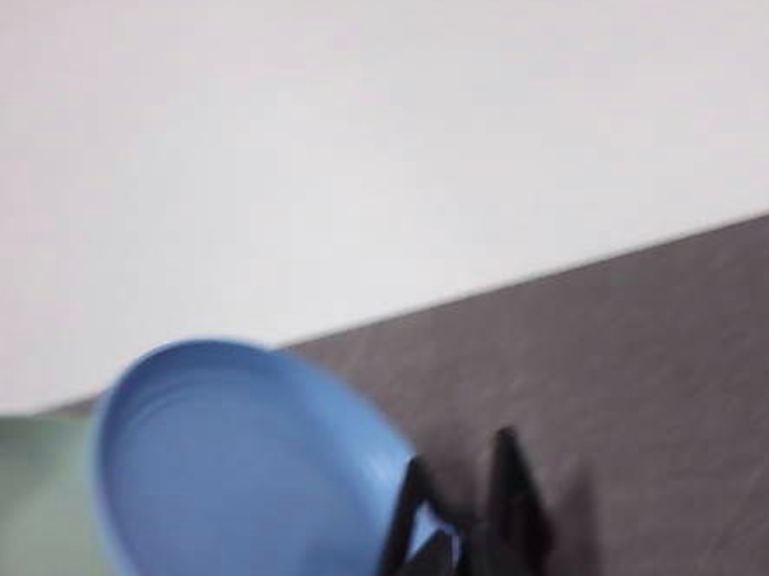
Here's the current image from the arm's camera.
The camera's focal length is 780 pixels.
Q1. Depth to the blue plate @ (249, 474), please.
A1. 15.3 in

Q2. Compared with the jaws, is the blue plate on the left or the right?
A2. left

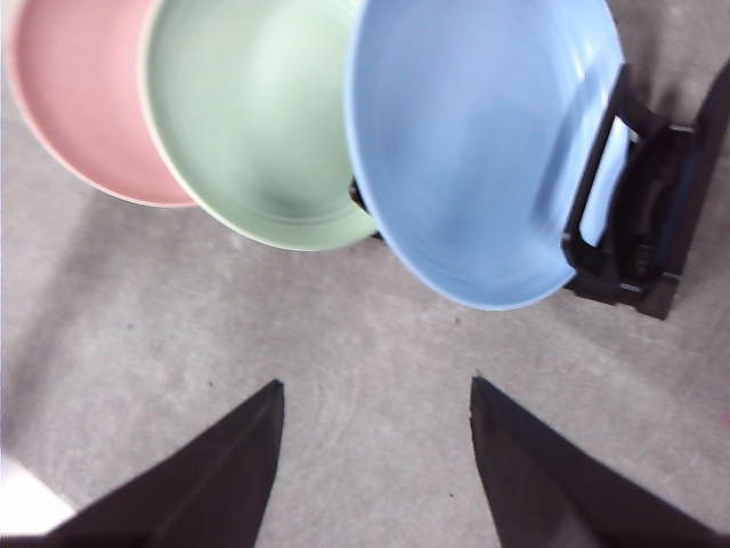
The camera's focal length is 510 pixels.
Q3. Depth to the green plate @ (244, 74), please.
A3. 13.2 in

Q4. Compared with the jaws, is the blue plate @ (477, 97) on the left or the right?
A4. right

